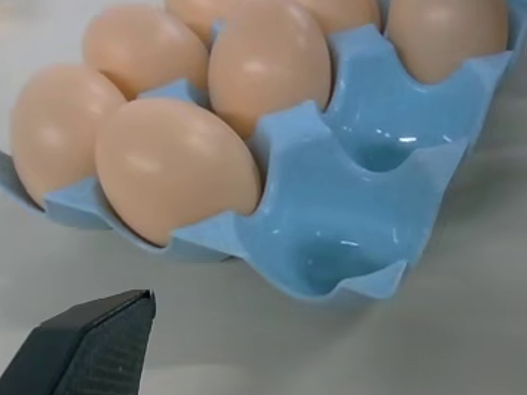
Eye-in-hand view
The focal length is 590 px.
Measured across, the egg near (174, 167) comes to 3.8 centimetres.
